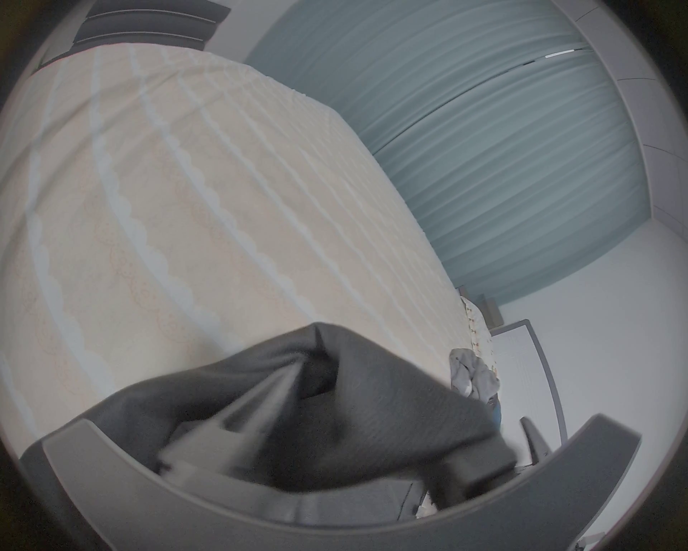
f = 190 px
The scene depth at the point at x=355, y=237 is 32.4cm.
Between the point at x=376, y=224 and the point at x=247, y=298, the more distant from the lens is the point at x=376, y=224.
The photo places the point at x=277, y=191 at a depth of 21.9cm.
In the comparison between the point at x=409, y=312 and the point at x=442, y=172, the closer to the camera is the point at x=409, y=312.
